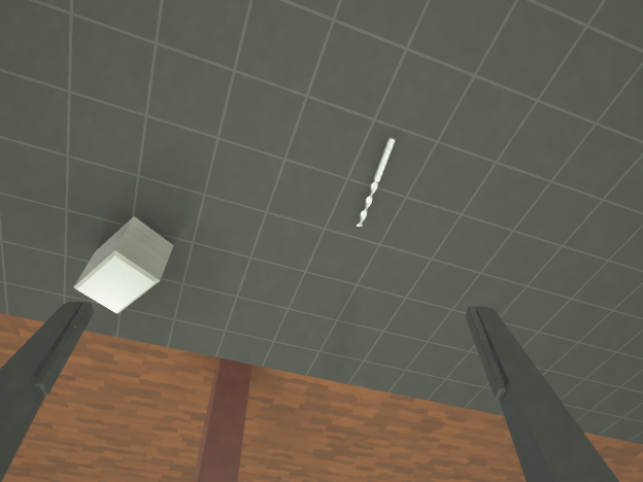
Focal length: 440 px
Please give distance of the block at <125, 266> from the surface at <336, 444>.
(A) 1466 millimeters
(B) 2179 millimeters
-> (B)
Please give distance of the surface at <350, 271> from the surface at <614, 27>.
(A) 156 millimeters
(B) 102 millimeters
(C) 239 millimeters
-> (A)
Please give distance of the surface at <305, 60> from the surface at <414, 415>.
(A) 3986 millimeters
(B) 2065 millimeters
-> (B)
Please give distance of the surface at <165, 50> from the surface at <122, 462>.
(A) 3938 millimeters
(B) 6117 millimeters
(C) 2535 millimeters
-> (C)
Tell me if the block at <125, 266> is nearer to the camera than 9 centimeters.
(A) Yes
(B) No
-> (B)
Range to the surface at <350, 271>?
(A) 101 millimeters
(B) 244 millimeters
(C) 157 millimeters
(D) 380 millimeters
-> (B)
